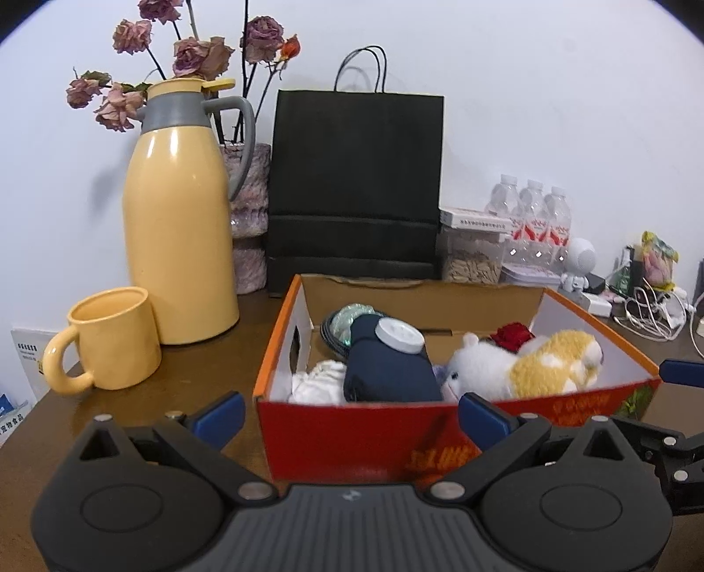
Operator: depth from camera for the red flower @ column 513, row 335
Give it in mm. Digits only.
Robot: 339
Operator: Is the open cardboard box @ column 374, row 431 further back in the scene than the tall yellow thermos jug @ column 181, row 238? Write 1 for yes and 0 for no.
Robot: 0
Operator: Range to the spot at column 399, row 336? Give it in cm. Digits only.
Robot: 25.4
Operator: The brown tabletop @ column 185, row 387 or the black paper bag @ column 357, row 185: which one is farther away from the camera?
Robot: black paper bag
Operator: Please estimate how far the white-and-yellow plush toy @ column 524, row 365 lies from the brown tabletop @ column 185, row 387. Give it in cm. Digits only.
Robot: 29.2
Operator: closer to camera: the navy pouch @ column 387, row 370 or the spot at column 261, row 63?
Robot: navy pouch @ column 387, row 370
